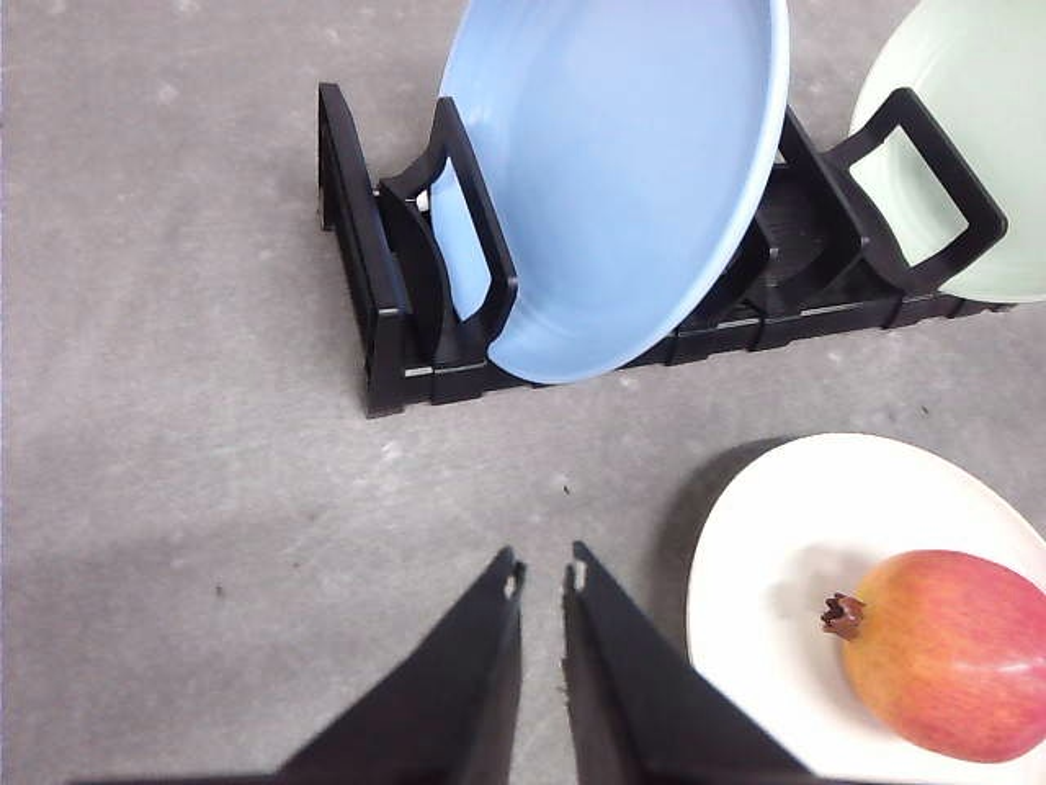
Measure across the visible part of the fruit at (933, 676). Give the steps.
Physical span ≈ 7.3 cm
Endpoints: (933, 551), (933, 749)
Span in pixels = 749 - 551 = 198 px
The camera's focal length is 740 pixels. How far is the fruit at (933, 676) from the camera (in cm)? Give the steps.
Depth = focal length × physical span / span in pixels = 740 × 7.3 / 198 = 27.3 cm
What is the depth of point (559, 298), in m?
0.335
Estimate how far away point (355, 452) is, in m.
0.324
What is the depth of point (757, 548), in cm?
33.6
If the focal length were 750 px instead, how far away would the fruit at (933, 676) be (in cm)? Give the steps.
Depth = focal length × physical span / span in pixels = 750 × 7.3 / 198 = 27.7 cm
